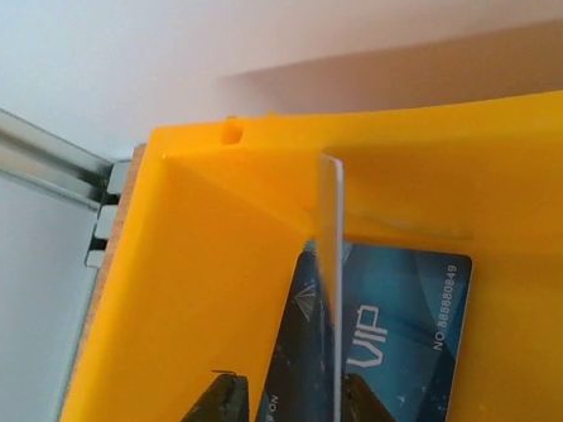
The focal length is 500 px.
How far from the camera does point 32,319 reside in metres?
0.31

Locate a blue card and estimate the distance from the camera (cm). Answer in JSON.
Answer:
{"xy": [390, 356], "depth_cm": 15.9}

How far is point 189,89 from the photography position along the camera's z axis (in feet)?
0.69

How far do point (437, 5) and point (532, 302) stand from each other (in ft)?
0.29

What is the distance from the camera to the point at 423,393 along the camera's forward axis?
0.15 m

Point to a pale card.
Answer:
(330, 293)

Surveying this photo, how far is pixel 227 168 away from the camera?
0.469 ft

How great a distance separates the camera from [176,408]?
150 mm

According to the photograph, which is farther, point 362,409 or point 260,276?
point 260,276

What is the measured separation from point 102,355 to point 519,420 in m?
0.12

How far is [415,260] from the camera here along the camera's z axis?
0.538 ft

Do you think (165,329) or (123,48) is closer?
(165,329)

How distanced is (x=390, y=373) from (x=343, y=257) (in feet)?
0.14

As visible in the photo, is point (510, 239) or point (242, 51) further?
point (242, 51)

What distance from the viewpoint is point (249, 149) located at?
0.13 metres

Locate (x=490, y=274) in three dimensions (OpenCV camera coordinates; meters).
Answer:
(0.066, 0.020, 0.154)

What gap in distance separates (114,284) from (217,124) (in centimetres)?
5.3

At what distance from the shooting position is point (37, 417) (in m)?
0.31

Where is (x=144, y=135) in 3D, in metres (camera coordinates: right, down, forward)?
(-0.076, -0.042, 0.276)
